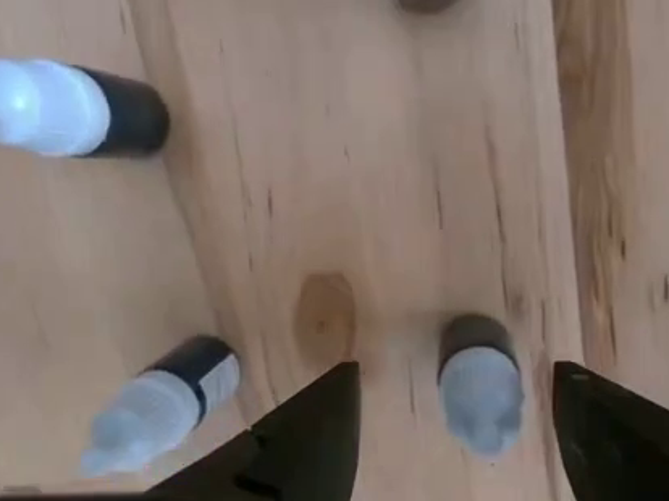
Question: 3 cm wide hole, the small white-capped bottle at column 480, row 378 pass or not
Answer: Yes.

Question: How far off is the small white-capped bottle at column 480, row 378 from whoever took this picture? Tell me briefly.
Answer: Depth: 10.4 cm.

